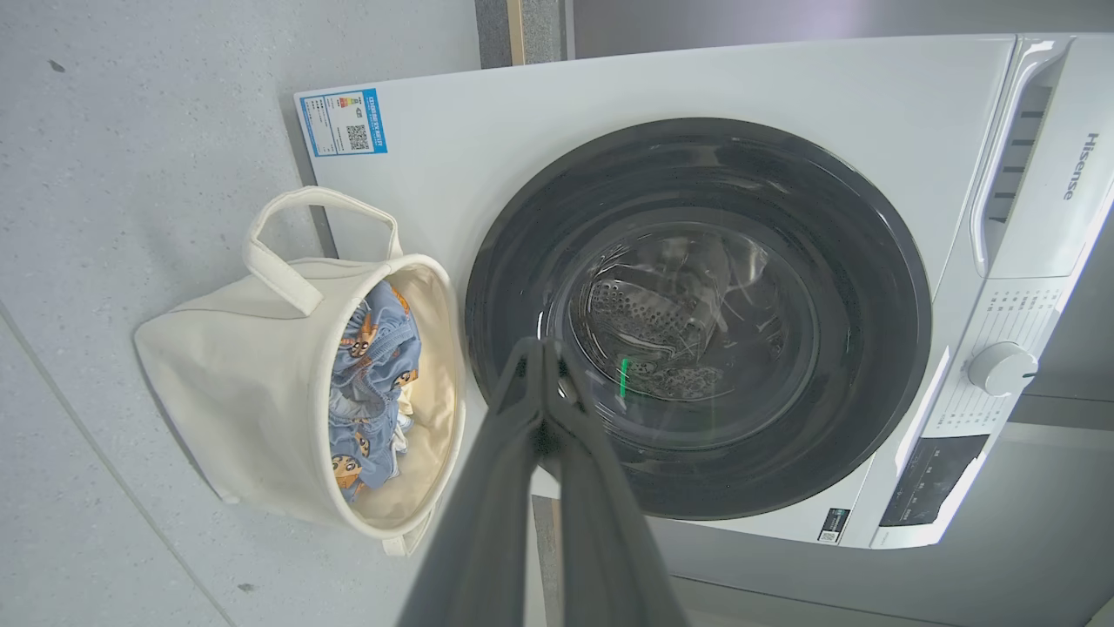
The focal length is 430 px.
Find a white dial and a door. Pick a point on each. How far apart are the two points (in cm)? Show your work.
White dial: at (1002, 367), depth ≈ 41.9 cm
Door: at (697, 314), depth ≈ 50.9 cm
Gap in the image plane ≈ 29.9 cm
Depth gap = 50.9 - 41.9 = 9.0 cm
Total distance = √(gap in the image plane² + depth gap²) = √(29.9² + 9.0²) = 31.2 cm
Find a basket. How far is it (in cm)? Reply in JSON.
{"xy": [226, 391], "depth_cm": 32.9}
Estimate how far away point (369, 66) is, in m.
0.583
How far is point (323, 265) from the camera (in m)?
0.390
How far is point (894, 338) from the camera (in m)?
0.414
